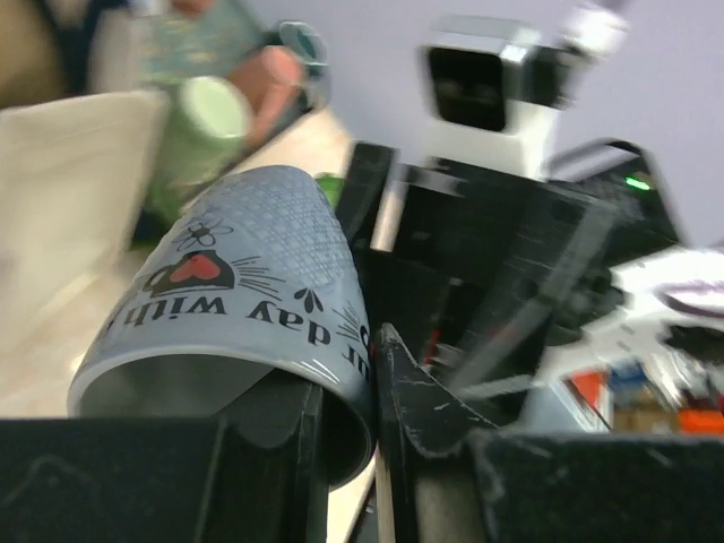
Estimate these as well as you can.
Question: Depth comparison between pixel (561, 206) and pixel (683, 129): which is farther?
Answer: Pixel (683, 129).

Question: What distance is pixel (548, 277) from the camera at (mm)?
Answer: Approx. 181 millimetres.

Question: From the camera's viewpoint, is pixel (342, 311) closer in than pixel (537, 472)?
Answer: Nope.

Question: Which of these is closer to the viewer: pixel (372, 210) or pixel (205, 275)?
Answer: Pixel (205, 275).

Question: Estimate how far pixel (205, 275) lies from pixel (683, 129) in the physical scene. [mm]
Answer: Approx. 798 millimetres.

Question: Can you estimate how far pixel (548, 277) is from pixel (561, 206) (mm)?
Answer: Approx. 28 millimetres.

